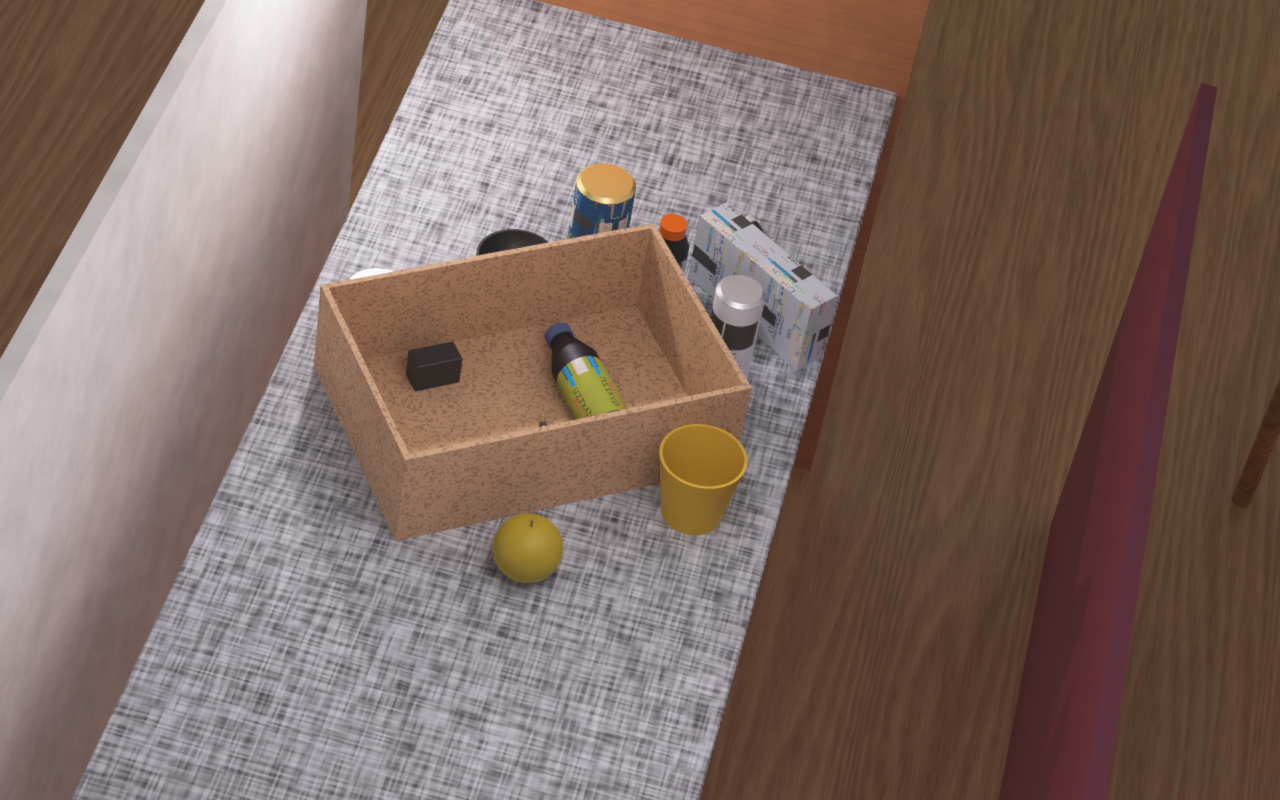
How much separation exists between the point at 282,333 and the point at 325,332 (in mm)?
681

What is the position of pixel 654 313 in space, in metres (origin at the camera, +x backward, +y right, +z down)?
(-3.338, 0.016, -0.095)

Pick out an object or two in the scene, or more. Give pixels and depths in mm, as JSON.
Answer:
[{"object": "box", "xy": [780, 277], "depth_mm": 3313}, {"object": "block", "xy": [433, 366], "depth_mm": 3226}]

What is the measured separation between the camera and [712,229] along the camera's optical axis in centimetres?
336.1

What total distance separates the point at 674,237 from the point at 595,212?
9.1 centimetres

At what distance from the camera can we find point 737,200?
353.7 cm

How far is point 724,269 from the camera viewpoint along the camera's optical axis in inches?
132.83

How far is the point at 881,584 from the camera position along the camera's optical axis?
405.6 centimetres

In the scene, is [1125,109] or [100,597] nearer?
[100,597]

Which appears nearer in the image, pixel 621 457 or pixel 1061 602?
pixel 621 457

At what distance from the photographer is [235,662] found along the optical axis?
2957 mm

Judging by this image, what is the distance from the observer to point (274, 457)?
315.4 centimetres

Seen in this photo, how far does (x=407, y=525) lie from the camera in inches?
121.44

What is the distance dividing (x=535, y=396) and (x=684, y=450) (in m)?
0.196

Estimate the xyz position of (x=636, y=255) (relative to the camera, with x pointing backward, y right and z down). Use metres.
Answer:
(-3.324, -0.004, -0.157)

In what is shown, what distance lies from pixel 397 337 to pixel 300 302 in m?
0.683

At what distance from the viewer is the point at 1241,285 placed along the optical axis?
4.583 meters
